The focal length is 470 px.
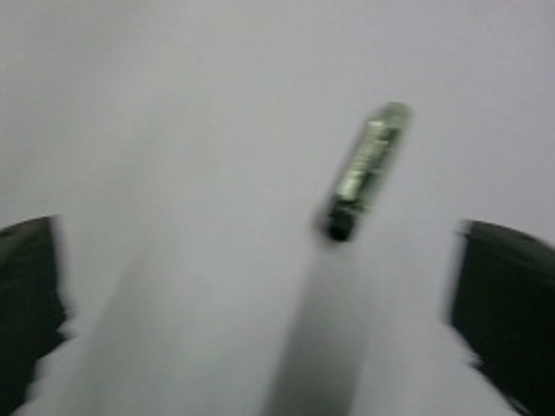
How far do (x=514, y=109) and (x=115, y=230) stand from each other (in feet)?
0.489

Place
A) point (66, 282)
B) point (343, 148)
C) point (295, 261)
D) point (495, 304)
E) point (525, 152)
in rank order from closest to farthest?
point (495, 304) → point (66, 282) → point (295, 261) → point (343, 148) → point (525, 152)

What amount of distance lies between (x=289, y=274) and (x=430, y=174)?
0.062 m

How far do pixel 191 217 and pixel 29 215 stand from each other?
0.045m

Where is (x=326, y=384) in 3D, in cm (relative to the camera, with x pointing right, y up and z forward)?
(1.2, -4.6, 12.2)

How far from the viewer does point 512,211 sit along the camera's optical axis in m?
0.165

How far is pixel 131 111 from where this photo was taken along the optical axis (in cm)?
14.3

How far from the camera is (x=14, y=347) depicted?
0.221ft

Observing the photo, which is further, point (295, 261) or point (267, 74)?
point (267, 74)

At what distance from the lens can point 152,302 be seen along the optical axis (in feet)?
0.391

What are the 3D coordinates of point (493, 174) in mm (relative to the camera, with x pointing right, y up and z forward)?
(71, 11, 169)

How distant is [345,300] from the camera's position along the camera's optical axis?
0.134 meters

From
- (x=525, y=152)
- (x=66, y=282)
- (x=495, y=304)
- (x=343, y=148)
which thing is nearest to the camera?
(x=495, y=304)

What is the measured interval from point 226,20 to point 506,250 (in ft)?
0.416

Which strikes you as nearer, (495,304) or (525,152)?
(495,304)

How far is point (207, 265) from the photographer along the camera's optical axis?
0.128 meters

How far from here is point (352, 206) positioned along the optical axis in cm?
14.6

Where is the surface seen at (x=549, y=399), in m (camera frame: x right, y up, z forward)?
(0.039, -0.028, 0.073)

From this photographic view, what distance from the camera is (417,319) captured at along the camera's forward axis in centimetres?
13.8

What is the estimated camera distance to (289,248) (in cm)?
13.7

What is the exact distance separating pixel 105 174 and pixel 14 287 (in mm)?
68

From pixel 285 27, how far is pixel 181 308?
111 millimetres

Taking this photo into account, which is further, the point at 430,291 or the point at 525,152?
the point at 525,152
